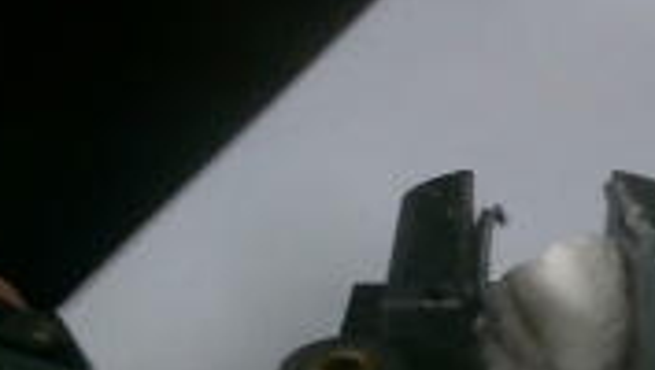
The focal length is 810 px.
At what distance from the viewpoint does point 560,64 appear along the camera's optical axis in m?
0.354

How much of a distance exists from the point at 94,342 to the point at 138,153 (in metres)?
0.574

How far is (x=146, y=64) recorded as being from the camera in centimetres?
97.3

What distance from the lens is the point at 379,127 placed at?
1.377 ft

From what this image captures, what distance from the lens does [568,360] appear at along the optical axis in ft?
0.284

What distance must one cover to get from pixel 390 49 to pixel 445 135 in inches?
4.19

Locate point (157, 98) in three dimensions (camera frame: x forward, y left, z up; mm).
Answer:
(991, 194, 102)

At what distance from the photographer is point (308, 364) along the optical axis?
0.233 feet

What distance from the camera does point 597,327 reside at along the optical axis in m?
0.085

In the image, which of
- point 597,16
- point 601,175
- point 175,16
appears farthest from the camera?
point 175,16

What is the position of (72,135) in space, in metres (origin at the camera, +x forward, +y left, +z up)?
(0.995, 0.290, 0.058)

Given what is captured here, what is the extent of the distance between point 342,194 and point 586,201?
5.55 inches

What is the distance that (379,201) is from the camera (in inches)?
14.87

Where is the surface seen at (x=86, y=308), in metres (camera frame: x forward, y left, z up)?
(0.495, 0.137, -0.072)

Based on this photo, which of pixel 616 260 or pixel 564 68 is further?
pixel 564 68

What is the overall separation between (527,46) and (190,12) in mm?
639

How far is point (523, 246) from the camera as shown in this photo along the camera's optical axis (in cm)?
29.7

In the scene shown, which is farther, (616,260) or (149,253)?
(149,253)

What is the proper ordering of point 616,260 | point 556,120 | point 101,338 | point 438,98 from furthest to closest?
point 101,338 → point 438,98 → point 556,120 → point 616,260

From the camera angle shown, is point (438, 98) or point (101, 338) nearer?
point (438, 98)

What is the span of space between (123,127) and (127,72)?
0.068m

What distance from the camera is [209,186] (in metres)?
0.499

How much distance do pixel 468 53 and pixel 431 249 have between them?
0.340 m
